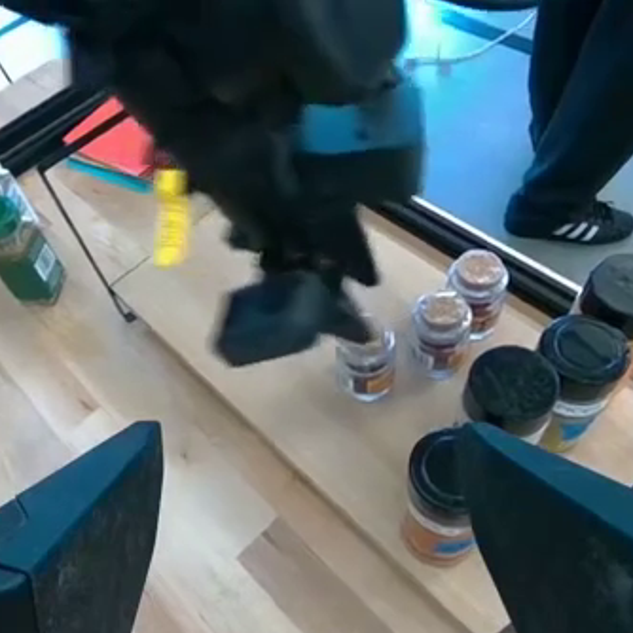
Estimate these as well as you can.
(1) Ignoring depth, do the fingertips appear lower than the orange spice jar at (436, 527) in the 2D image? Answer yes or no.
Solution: No
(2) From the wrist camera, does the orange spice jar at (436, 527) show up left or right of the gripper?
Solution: Right
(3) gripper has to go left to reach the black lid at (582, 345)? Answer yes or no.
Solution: No
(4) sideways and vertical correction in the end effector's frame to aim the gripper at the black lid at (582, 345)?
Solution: Right by 6.3 in, down by 2.4 in
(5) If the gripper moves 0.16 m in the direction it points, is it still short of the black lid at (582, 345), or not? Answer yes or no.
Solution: Yes
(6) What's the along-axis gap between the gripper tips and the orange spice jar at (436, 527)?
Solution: About 6.5 in
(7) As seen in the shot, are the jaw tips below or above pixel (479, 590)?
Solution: Above
